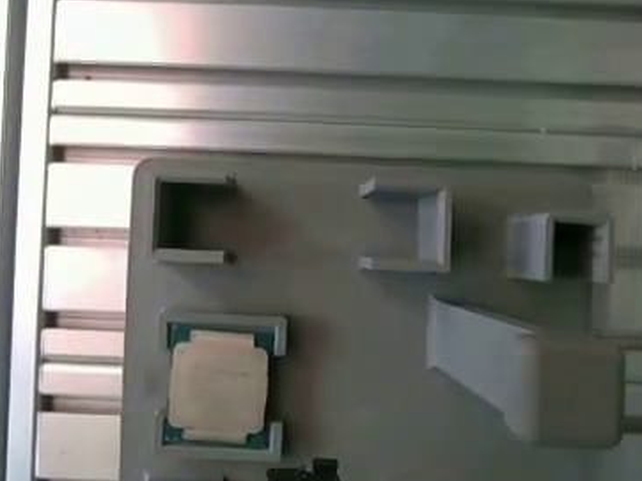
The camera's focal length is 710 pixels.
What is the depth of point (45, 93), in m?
0.340
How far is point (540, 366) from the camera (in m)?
0.190
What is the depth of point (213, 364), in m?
0.314
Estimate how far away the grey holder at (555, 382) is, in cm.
20.0
